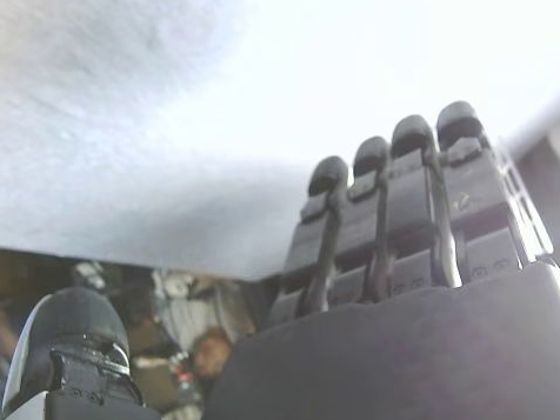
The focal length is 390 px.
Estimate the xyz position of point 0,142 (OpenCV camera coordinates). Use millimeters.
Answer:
(-151, -36, 232)

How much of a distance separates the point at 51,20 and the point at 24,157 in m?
0.105

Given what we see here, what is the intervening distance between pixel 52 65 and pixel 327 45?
143 mm

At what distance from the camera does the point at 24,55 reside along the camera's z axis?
0.611ft

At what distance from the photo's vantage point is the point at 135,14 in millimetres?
183

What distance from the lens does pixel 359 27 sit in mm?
234

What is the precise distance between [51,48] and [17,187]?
0.419 ft

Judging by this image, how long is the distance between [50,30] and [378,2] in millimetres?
160

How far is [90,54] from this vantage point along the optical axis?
19.5cm

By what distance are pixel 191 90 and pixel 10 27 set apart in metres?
0.088

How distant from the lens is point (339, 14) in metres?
0.219

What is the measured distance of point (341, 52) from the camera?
25.0 cm

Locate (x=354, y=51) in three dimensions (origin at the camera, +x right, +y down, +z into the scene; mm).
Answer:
(48, -100, 253)

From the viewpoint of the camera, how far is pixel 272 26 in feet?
0.699

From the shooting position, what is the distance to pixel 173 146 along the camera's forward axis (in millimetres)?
287

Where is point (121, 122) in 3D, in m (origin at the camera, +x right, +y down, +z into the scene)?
(-0.092, -0.051, 0.247)

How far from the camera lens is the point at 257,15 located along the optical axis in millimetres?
204
